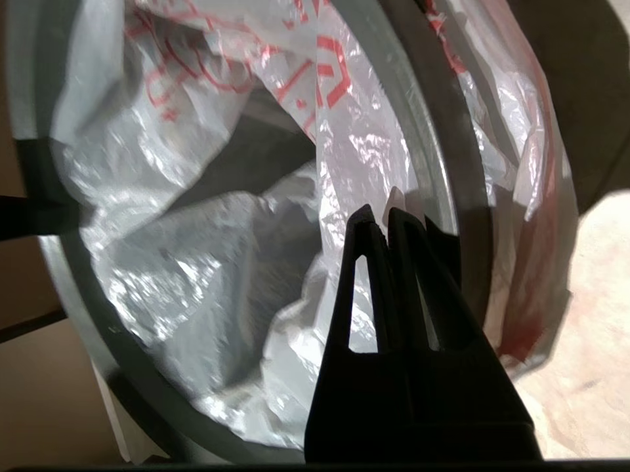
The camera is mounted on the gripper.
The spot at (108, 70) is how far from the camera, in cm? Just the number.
22.1
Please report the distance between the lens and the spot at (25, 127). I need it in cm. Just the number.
23.9
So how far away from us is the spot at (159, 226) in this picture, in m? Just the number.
0.254
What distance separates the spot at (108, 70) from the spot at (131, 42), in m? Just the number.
0.018
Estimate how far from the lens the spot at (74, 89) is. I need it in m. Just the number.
0.231
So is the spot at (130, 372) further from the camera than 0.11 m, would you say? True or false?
true
